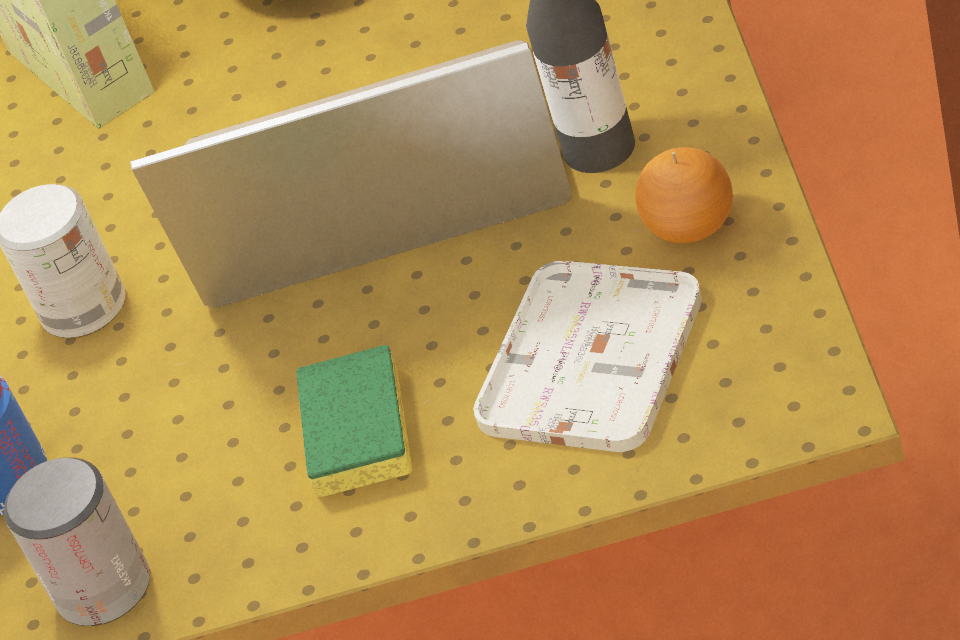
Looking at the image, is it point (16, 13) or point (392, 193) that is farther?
point (16, 13)

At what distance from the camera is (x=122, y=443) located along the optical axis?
1.945 m

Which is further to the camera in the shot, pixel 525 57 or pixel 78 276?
pixel 78 276

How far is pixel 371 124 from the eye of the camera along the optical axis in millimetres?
1880

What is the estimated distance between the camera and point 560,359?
74.45 inches

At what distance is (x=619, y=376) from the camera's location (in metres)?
1.864

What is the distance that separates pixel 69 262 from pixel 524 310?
36.5 centimetres

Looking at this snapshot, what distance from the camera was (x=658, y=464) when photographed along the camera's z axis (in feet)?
5.905

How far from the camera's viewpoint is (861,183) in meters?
3.280

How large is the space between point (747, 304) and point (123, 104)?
64.6 cm

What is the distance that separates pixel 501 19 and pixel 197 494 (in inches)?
21.78

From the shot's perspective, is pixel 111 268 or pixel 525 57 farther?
pixel 111 268

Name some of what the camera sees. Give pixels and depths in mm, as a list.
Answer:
- sponge (353,421): 1863 mm
- laptop (358,175): 1926 mm

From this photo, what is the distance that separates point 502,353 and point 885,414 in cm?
29.8

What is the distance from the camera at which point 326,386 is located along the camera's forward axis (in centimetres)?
189.5

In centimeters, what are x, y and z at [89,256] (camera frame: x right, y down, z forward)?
(-31.1, -5.1, 199.8)

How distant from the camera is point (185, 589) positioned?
5.987 feet

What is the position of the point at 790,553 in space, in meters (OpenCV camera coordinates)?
(0.357, 0.269, 2.887)
